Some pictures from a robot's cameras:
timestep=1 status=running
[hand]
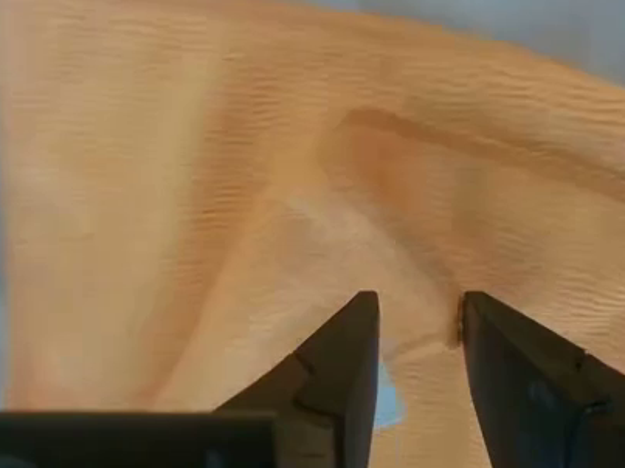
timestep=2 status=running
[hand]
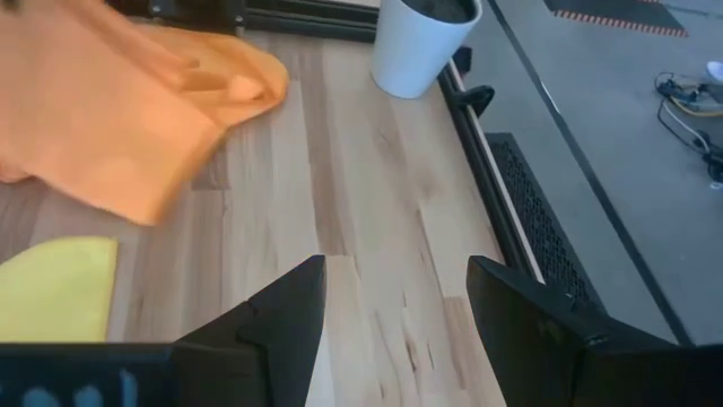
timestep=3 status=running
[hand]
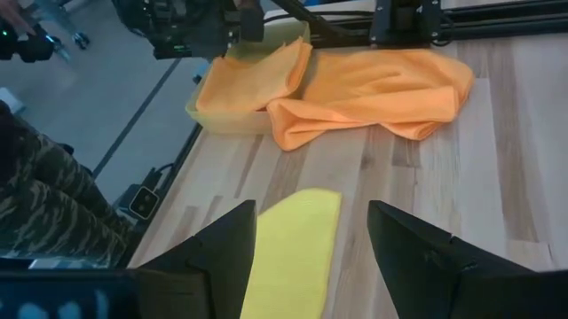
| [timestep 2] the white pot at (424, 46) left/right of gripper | Right. |
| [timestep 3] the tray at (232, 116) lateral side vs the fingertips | Left. |
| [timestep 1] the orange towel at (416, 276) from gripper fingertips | 1.7 cm. |
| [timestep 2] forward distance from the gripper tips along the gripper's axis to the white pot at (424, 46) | 41.3 cm. |
